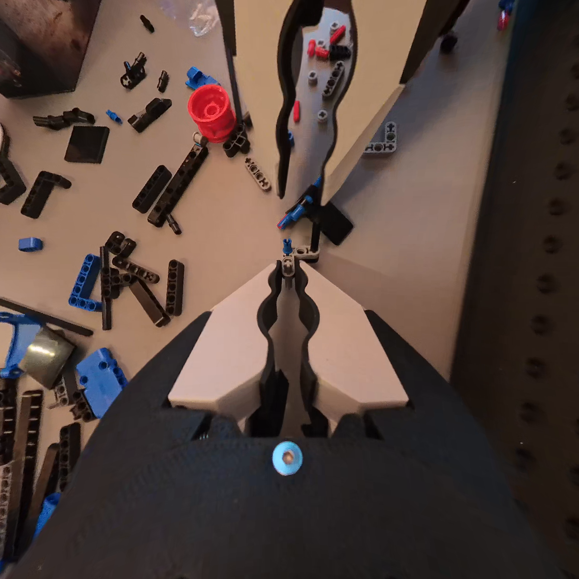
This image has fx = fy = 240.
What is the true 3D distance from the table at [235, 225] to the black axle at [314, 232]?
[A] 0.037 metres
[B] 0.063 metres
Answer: B
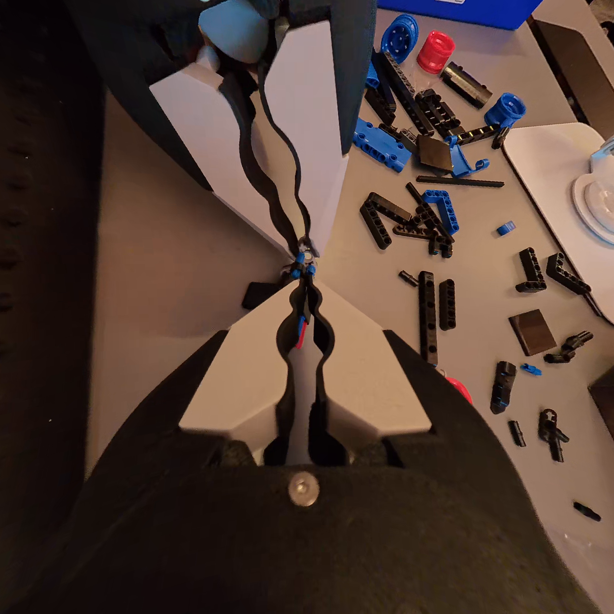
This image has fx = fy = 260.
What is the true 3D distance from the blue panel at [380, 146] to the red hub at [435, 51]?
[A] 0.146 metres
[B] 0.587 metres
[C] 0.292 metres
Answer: A
